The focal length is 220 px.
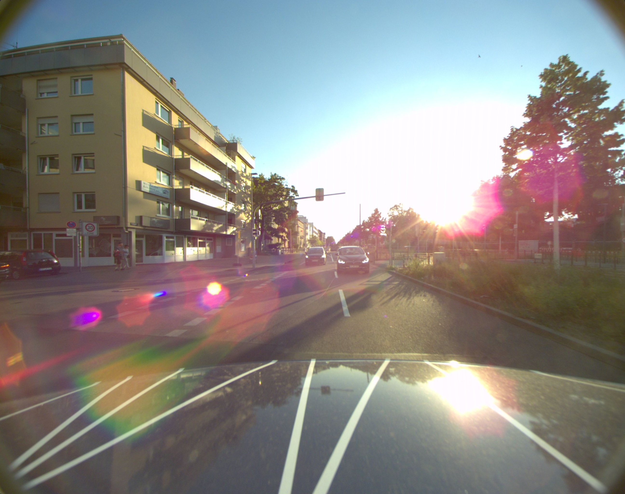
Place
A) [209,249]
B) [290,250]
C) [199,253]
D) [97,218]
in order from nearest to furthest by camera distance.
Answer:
[97,218] → [199,253] → [209,249] → [290,250]

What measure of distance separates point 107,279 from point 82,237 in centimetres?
453

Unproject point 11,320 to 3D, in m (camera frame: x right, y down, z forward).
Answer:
(-7.46, 1.75, 5.42)

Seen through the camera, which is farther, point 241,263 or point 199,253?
point 199,253

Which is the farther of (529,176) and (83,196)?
(83,196)

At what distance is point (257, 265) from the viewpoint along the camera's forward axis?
20.6 metres

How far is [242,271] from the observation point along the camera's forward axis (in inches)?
614

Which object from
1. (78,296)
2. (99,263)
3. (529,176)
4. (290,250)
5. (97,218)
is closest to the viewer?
(529,176)

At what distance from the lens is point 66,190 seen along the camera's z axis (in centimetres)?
1584

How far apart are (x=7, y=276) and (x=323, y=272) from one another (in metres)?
14.6

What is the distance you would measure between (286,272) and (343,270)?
449cm

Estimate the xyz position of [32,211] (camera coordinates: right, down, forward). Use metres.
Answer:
(-20.64, -2.80, 16.13)

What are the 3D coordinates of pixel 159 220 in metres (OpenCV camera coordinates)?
(-12.68, -2.36, 18.12)

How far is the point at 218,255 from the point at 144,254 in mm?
9471

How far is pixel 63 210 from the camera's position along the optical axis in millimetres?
15882

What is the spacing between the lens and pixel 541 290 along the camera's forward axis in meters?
4.69

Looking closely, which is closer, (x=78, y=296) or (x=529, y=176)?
(x=529, y=176)

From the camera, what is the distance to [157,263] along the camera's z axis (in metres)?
18.8

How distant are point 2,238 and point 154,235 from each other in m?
11.2

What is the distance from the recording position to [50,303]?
6.85 m

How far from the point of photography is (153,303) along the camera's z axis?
674cm

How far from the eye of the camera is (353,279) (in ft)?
36.0

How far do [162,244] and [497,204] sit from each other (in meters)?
73.6
